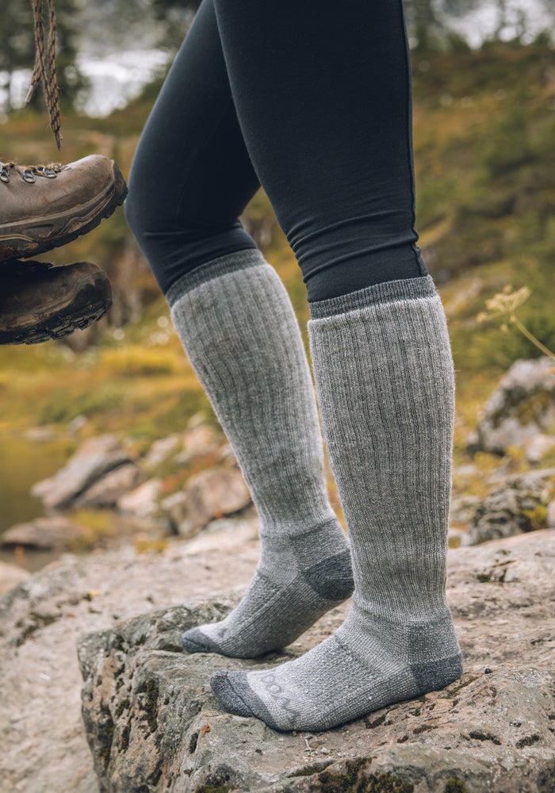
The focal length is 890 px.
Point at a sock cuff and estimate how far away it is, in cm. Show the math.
Position in the image: (373, 296)
Opposite edges: (310, 312), (432, 283)
Size in the image = √((432 - 310)² + (312 - 283)²) = 125 px
Actual size ≈ 11.3 cm
Distance = focal length · actual size / size in the image = 890 · 11.3 / 125 = 80.5 cm
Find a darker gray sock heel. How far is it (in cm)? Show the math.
Position in the image: (437, 673)
Opposite edges: (416, 681), (461, 664)
Size in the image = √((461 - 416)² + (681 - 664)²) = 48 px
Actual size ≈ 4.7 cm
Distance = focal length · actual size / size in the image = 890 · 4.7 / 48 = 87.1 cm
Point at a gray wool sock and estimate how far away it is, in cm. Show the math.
Position in the image: (379, 514)
Opposite edges: (347, 720), (404, 282)
Size in the image = √((404 - 347)² + (720 - 282)²) = 442 px
Actual size ≈ 40.8 cm
Distance = focal length · actual size / size in the image = 890 · 40.8 / 442 = 82.2 cm
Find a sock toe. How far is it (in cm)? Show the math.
Position in the image: (231, 691)
Opposite edges: (220, 672), (244, 715)
Size in the image = √((244 - 220)² + (715 - 672)²) = 49 px
Actual size ≈ 5.1 cm
Distance = focal length · actual size / size in the image = 890 · 5.1 / 49 = 92.6 cm
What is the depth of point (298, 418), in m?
1.02
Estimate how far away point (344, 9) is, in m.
0.76
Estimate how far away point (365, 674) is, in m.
0.87
